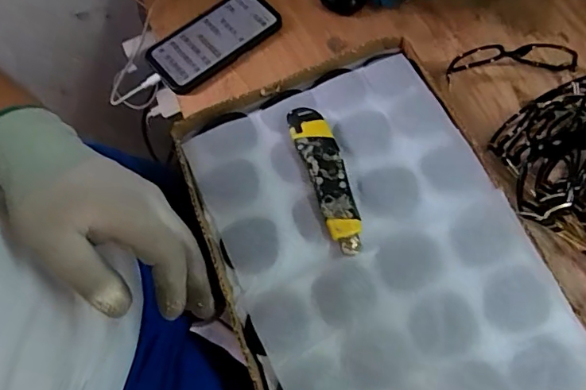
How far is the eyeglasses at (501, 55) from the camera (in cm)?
56.9
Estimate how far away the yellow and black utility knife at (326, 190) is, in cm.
48.8
